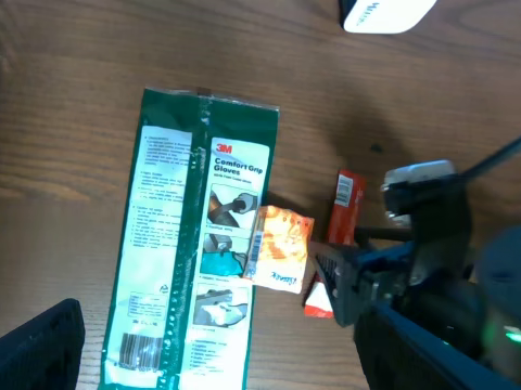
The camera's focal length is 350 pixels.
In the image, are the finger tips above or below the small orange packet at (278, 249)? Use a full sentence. In the image, the finger tips are below the small orange packet at (278, 249).
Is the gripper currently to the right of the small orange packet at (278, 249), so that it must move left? no
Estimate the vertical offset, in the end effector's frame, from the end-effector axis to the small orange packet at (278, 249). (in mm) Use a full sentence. The gripper's vertical error to the small orange packet at (278, 249), expressed in its own frame, is 118 mm down.
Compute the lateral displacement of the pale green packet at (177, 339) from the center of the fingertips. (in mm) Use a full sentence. To be in line with the pale green packet at (177, 339), the fingertips should slide 36 mm left.
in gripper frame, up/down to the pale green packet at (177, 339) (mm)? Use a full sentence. In the gripper frame, the vertical correction needed to align with the pale green packet at (177, 339) is 189 mm down.
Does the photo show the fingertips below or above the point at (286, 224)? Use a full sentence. In the photo, the fingertips are below the point at (286, 224).
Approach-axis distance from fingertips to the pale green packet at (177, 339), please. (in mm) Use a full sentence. Moving straight along its axis, the tool tip reaches the level of the pale green packet at (177, 339) after 160 mm.
